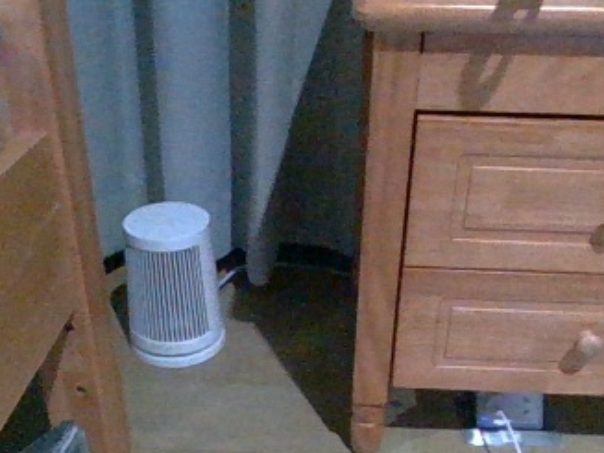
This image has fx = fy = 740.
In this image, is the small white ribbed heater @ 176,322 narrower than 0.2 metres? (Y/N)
Y
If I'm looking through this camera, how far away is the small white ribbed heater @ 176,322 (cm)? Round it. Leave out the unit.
96
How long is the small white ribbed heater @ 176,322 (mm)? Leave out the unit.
217
